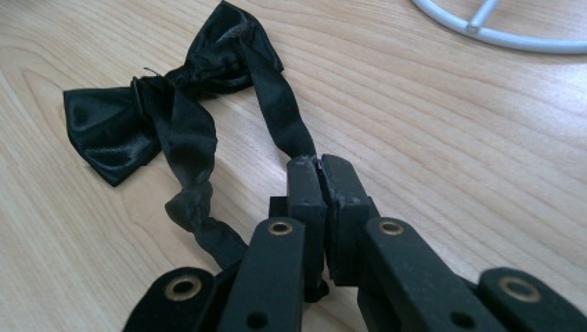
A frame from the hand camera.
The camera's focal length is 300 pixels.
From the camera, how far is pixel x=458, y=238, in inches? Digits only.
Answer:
3.9
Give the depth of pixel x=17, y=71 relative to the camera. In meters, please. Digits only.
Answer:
0.179
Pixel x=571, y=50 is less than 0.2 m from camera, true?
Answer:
yes
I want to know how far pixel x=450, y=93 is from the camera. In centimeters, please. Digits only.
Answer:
12.7
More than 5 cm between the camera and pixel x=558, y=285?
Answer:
yes
